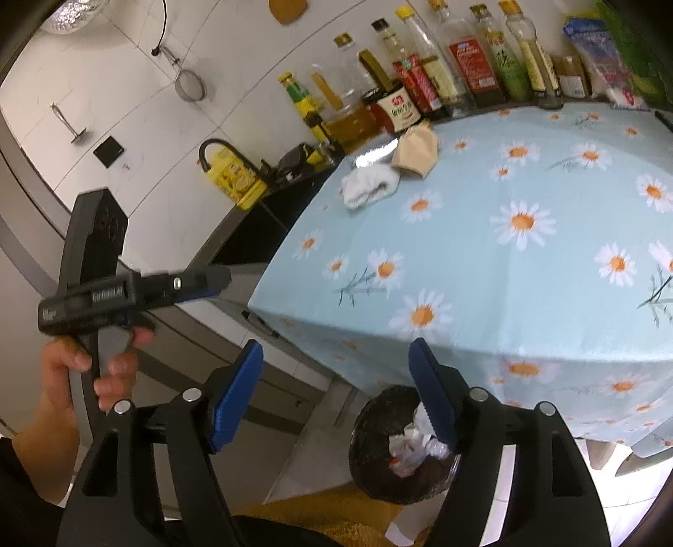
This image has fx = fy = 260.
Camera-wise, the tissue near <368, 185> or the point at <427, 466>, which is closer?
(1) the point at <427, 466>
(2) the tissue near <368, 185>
(2) the tissue near <368, 185>
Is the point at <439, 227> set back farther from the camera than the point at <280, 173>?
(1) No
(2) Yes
(1) No
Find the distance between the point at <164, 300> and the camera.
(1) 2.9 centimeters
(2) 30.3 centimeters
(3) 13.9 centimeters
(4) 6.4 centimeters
(3) 13.9 centimeters
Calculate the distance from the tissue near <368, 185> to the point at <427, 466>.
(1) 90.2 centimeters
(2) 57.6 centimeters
(2) 57.6 centimeters
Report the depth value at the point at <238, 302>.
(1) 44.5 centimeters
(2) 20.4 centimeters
(1) 44.5 centimeters
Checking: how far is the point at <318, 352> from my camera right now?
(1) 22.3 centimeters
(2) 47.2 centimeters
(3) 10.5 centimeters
(2) 47.2 centimeters
